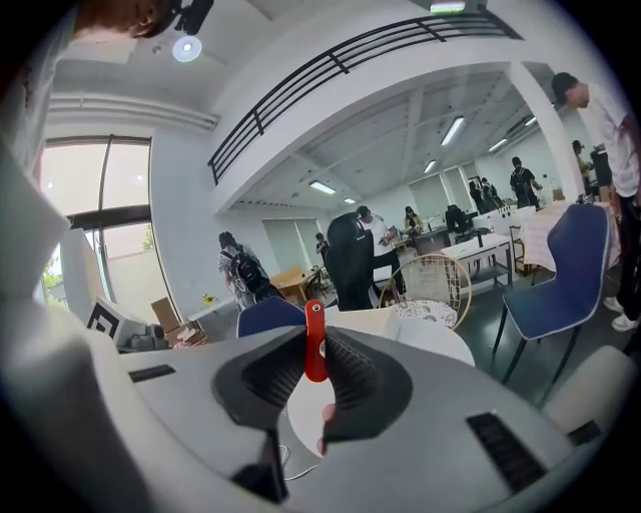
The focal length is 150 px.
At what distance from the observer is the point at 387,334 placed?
36.9 centimetres

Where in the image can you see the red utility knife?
[314,340]

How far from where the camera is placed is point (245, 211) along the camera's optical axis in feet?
11.234

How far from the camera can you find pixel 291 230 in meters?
4.937

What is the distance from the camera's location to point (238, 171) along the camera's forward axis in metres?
2.112

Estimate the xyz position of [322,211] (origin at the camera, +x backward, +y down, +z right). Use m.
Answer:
(-5.918, -1.669, 0.131)

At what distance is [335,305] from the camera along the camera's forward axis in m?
1.338

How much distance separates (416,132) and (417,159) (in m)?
1.959

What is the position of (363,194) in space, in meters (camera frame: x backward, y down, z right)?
(-5.381, -2.222, 1.679)

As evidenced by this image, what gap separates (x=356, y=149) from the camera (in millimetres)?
2693

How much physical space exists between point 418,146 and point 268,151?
3692 millimetres

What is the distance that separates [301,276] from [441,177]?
19.362 feet

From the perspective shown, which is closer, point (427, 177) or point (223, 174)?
point (223, 174)

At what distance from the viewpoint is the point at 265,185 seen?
303.8 centimetres

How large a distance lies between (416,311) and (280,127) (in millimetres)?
2425

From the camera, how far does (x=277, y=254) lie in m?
4.111

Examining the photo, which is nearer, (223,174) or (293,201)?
(223,174)

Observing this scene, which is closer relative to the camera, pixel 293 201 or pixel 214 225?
pixel 214 225
